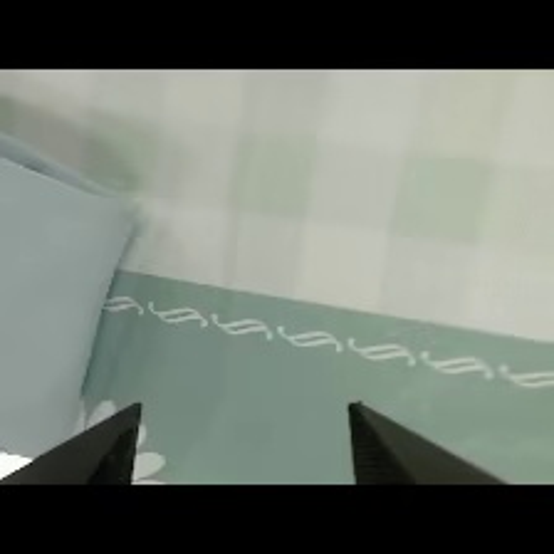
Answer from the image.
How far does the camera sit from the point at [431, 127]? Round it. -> 0.26 m
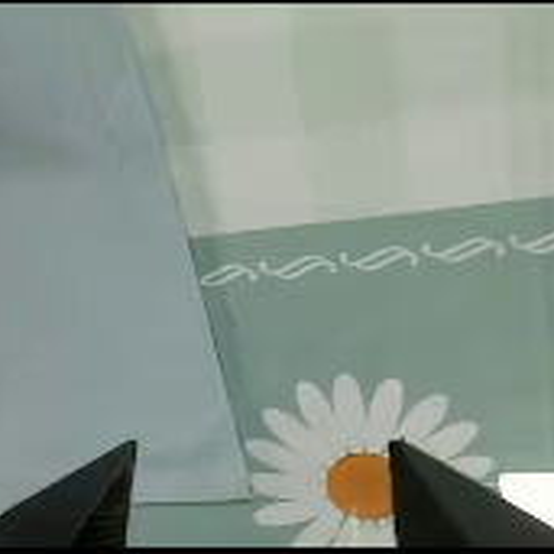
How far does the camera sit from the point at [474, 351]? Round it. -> 0.34 m
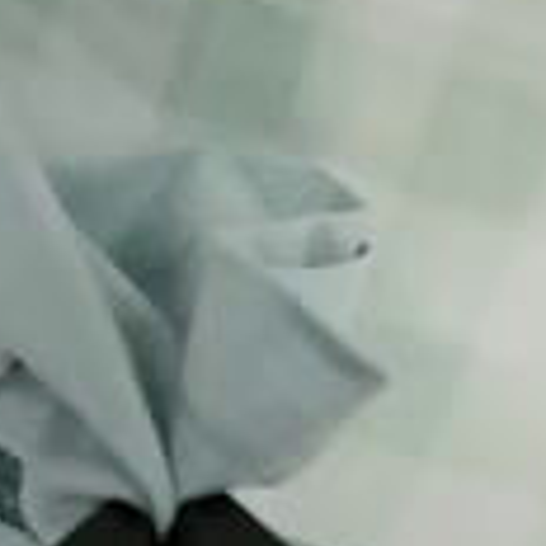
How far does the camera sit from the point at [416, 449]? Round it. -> 0.35 m
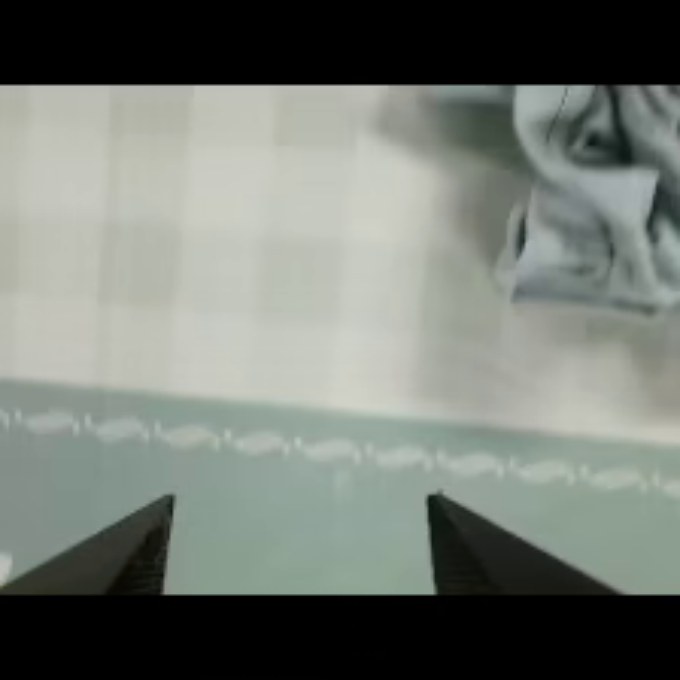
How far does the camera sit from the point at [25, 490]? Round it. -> 0.36 m
